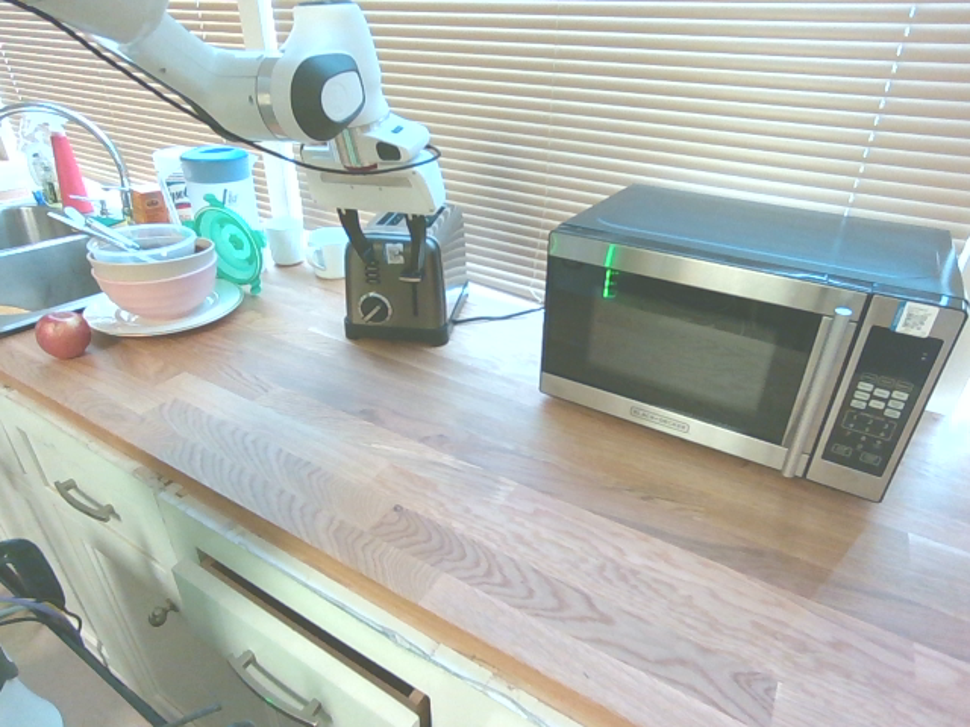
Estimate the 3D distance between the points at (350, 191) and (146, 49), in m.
0.295
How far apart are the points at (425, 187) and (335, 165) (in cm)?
13.3
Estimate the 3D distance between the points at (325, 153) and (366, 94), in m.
0.140
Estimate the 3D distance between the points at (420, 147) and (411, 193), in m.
0.062
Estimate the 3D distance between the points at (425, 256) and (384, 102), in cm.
21.8
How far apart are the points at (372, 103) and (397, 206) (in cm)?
13.3
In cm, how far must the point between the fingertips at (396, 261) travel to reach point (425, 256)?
5.1
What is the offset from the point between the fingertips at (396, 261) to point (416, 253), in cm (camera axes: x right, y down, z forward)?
3.4, -0.4, -4.1
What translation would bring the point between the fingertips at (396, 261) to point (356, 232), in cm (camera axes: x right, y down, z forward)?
-5.3, -3.7, -2.5
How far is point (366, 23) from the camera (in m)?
0.674
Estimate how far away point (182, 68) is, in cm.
60.3
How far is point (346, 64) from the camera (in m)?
0.636
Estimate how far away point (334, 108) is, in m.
0.635
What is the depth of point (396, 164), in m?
0.743
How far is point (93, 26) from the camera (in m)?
0.446
